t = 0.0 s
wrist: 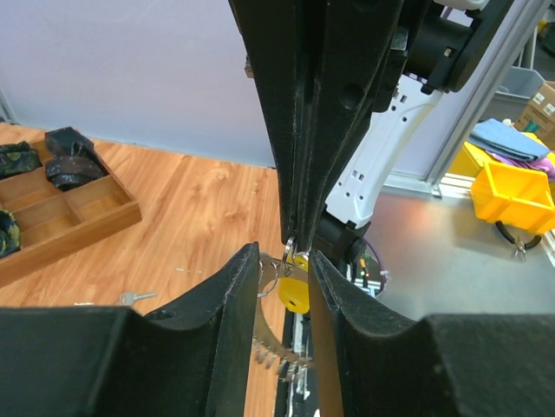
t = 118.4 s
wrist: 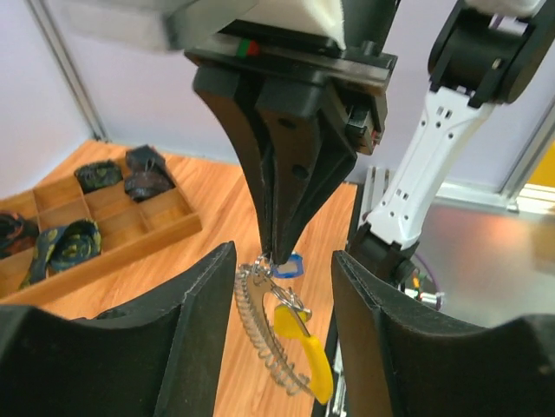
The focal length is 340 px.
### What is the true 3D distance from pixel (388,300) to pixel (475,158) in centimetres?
72.1 cm

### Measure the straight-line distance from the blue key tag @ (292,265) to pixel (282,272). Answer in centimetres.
0.8 cm

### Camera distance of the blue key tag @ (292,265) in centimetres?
21.8 cm

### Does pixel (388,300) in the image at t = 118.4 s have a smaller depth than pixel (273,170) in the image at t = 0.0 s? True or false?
True

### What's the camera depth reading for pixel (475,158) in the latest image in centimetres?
69.2 cm

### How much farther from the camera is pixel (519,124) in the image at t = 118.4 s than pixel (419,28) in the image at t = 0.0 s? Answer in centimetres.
48.6 cm

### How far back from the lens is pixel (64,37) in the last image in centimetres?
75.2 cm

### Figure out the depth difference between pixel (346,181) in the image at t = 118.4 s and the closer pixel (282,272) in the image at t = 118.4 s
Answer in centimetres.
60.2 cm

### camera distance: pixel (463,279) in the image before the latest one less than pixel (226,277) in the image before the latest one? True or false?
False

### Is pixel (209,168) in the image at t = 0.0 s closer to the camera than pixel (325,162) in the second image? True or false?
False

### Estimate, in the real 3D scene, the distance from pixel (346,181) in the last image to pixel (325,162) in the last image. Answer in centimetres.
65.3 cm

